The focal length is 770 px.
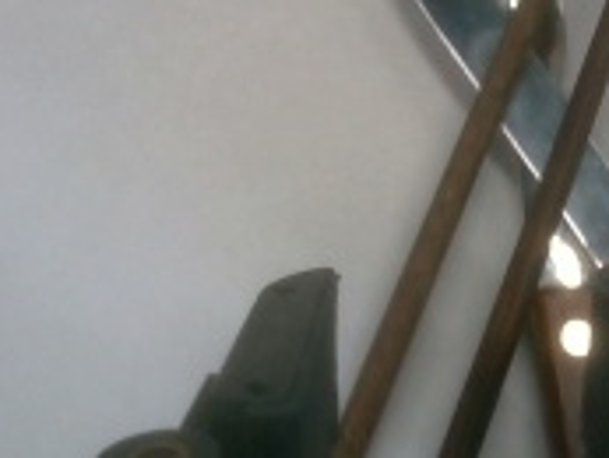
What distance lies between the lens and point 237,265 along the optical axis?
15.6cm

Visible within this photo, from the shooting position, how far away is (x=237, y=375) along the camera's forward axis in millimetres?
79

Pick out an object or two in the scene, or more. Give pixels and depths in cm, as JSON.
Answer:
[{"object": "knife", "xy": [459, 8], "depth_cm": 16.3}]

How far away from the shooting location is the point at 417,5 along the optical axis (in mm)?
171

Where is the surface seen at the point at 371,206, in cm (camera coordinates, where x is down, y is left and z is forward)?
(-0.5, -1.4, 15.6)

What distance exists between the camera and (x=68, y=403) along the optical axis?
0.152 metres

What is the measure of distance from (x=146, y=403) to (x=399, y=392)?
4.9 centimetres

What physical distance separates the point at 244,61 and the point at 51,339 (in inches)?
2.80

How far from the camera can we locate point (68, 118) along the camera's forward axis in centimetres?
17.5

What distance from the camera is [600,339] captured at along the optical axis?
86mm

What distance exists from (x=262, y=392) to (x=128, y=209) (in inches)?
3.81

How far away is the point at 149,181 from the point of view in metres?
0.166

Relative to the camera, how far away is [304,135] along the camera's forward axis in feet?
0.538

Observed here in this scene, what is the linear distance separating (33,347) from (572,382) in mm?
104

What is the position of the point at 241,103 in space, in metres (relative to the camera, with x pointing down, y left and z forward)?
(-0.027, 0.013, 0.169)

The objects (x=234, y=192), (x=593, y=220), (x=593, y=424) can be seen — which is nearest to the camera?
(x=593, y=424)

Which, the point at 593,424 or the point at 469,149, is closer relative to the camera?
the point at 593,424

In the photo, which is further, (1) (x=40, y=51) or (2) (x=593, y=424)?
(1) (x=40, y=51)
